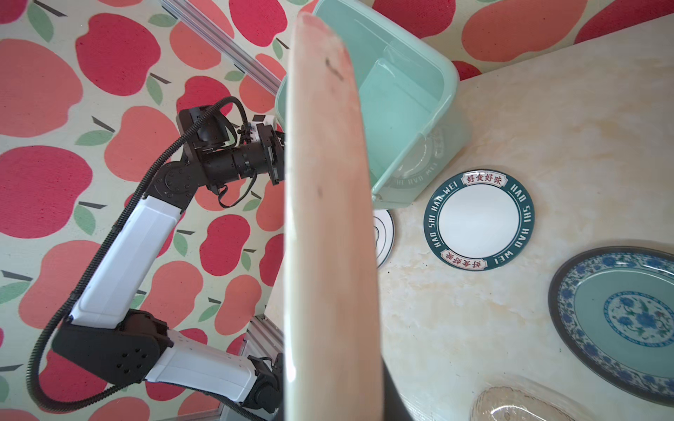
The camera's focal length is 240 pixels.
Where along the depth axis is the spot at (231,144), counting from the camera? -> 40.6cm
Where along the depth axis is the spot at (598,283), counting from the camera? -> 30.0cm
Where along the depth axis is the spot at (422,256), counting from the camera? -> 47.9cm
Where along the depth axis is the spot at (216,283), counting from the camera? -> 74.9cm
Where along the depth axis is the spot at (115,53), counting from the camera? -> 55.9cm
Where along the depth axis is the spot at (434,390), counting from the camera? -> 38.2cm
Please report the distance between the lens and the spot at (165,139). -> 63.5cm
